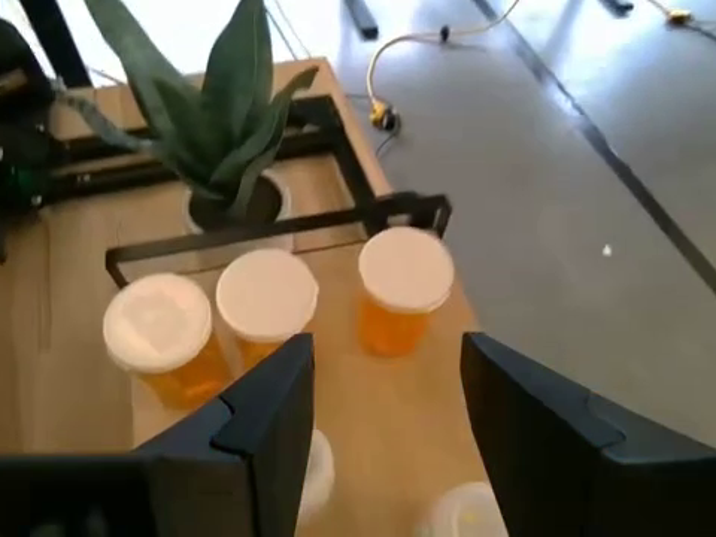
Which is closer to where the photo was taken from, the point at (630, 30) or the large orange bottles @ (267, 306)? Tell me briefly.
The large orange bottles @ (267, 306) is closer.
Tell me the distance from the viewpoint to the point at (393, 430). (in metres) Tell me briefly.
0.25 m or so.
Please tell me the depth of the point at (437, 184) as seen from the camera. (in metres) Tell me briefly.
Looks like 1.75 m.
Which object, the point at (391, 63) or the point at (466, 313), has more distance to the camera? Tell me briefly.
The farther one is the point at (391, 63).
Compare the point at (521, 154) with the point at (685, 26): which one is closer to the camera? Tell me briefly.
It's the point at (521, 154).
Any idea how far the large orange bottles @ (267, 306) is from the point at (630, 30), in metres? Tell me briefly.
Straight line: 2.86 m.
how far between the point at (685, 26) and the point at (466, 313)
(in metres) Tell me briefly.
2.98 m
